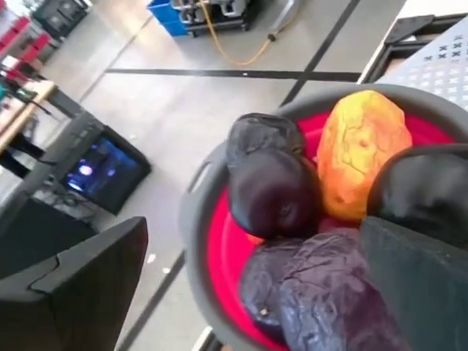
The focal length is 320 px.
- Need the left-right offset of the orange fruit located at column 361, row 150 wrt the fingertips.
A: right 6.5 centimeters
B: left 6.5 centimeters
- A
- What is the vertical displacement of the orange fruit located at column 361, row 150 from the gripper axis in the gripper frame?
- up 1.0 centimeters
- What distance is the orange fruit located at column 361, row 150 from the camera at?
A: 17.7 centimeters
B: 30.4 centimeters
- A
